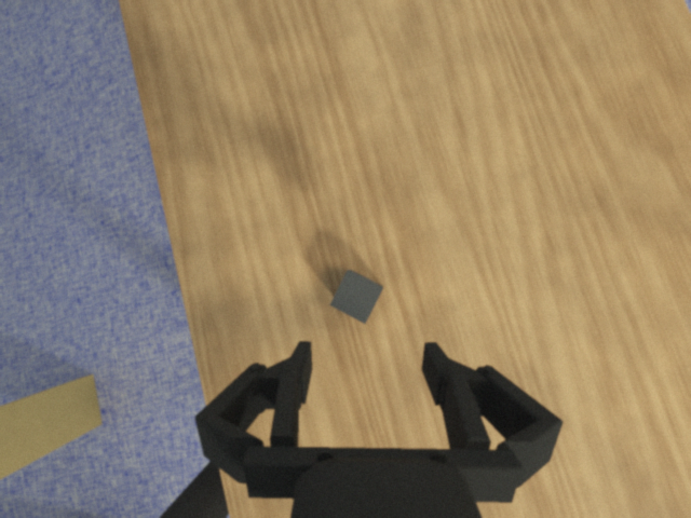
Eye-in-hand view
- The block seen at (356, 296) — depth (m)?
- 0.215 metres
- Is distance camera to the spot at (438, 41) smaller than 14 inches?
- yes
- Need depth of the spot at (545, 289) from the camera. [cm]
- 22.6 centimetres
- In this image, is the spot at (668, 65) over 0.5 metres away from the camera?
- no
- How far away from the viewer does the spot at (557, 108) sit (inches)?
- 9.2 inches
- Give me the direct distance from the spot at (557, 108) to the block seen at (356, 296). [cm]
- 26.1 centimetres
